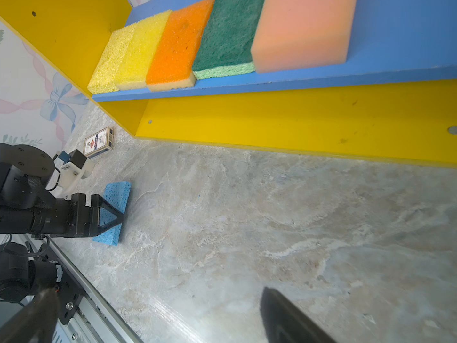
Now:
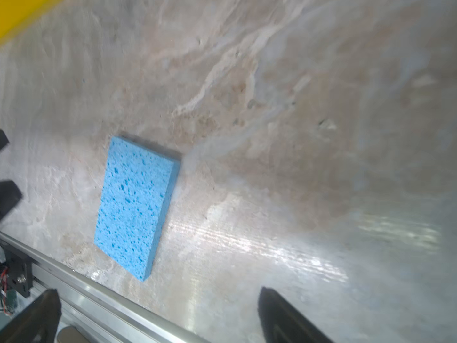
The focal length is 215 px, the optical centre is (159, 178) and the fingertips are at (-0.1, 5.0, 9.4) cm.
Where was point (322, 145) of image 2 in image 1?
[364, 330]
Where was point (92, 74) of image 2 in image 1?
[207, 196]
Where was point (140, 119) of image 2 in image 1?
[235, 243]
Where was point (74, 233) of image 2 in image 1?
[141, 292]
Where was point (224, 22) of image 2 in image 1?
[312, 222]
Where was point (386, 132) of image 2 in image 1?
[407, 342]
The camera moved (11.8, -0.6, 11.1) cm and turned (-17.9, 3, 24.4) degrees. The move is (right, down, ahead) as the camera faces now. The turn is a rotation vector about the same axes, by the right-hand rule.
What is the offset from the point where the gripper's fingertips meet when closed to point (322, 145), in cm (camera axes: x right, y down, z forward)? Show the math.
Match in image 1: (364, 330)
Lens distortion: small
Without the rotation = (364, 330) rotated by (17.9, -3, -24.4) degrees = (352, 165)
Disparity in x = 352 - 322 = 30 px
Pixels from centre = 352 - 159 = 193 px
Depth = (focal length * move right - pixels from centre * move ahead) / disparity = (215 * 11.8 - 193 * 11.1) / 30 = (2537 - 2142.3) / 30 = 394.7 / 30 = 13.2 cm
Right of the camera ~ 10.1 cm
Down from the camera ~ -1.9 cm
From the fingertips = (right, down, depth) - fingertips = (10.1, -1.9, 13.2) - (-0.1, 5.0, 9.4) = (10.2, -6.9, 3.8) cm
Would the fingertips close on that exact spot? no
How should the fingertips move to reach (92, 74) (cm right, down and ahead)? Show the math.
Match in image 1: (207, 196)
Lens distortion: small
Without the rotation = (207, 196) rotated by (17.9, -3, -24.4) degrees = (186, 110)
Disparity in x = 186 - 92 = 94 px
Pixels from centre = 186 - 159 = 27 px
Depth = (focal length * move right - pixels from centre * move ahead) / disparity = (215 * 11.8 - 27 * 11.1) / 94 = (2537 - 299.7) / 94 = 2237.3 / 94 = 23.8 cm
Right of the camera ~ -7.3 cm
Down from the camera ~ -10.7 cm
From the fingertips = (right, down, depth) - fingertips = (-7.3, -10.7, 23.8) - (-0.1, 5.0, 9.4) = (-7.2, -15.7, 14.4) cm
Would the fingertips close on that exact spot? no
